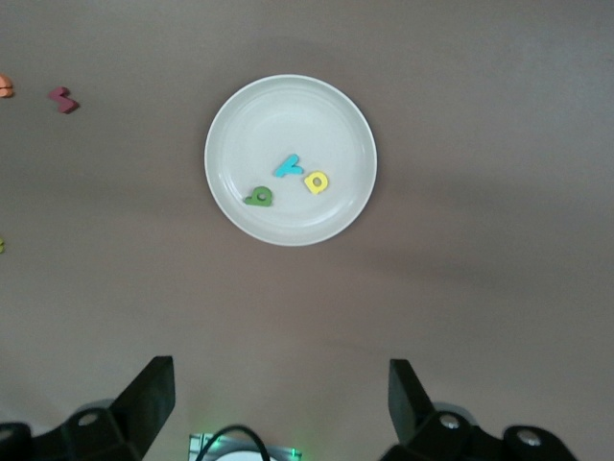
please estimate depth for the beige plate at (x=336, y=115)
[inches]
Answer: approx. 16.4 inches
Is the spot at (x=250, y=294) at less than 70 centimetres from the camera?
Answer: yep
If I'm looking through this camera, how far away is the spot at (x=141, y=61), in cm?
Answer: approx. 41.5 centimetres
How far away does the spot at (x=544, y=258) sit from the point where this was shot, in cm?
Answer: approx. 48.5 centimetres
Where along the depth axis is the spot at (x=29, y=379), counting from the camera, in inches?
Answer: approx. 24.0 inches
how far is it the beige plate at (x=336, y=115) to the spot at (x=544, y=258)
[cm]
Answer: approx. 33.2 centimetres
